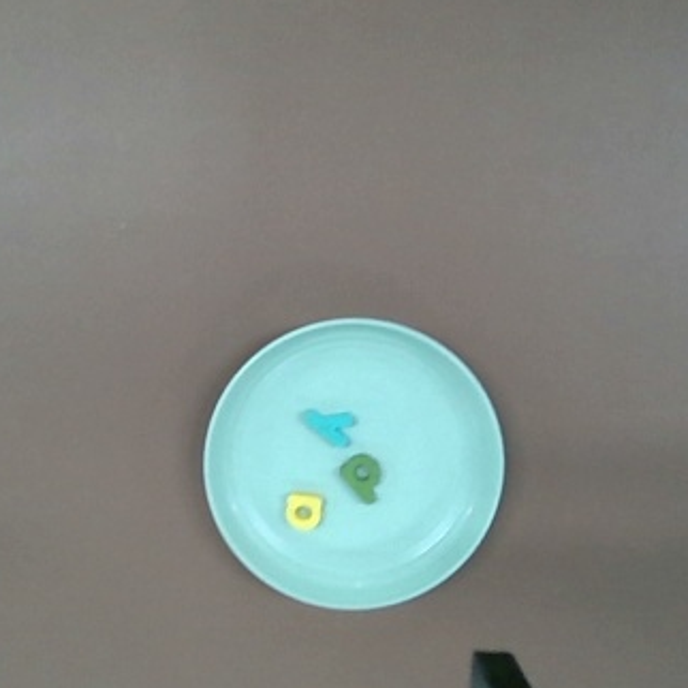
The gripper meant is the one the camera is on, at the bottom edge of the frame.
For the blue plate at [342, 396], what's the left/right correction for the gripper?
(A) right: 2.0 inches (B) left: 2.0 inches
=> A
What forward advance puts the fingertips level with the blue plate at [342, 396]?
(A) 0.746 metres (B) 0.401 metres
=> B
